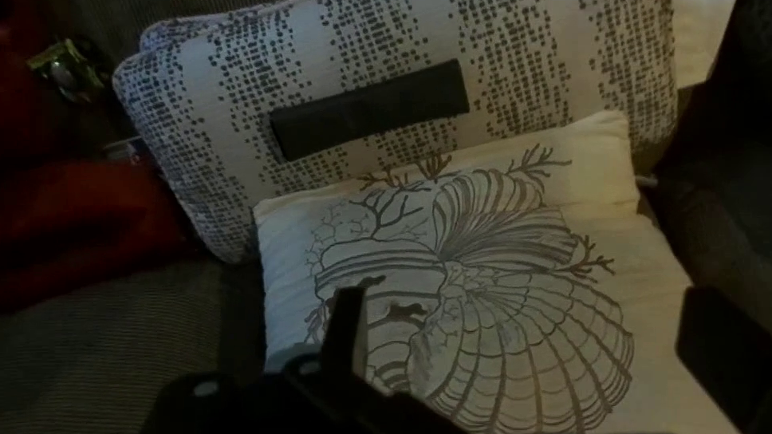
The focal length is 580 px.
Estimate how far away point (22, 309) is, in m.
0.724
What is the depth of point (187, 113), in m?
0.599
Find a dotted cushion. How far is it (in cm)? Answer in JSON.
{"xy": [549, 18], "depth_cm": 54.8}
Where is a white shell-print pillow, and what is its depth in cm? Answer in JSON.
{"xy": [524, 279], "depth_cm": 52.1}
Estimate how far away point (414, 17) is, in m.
0.553
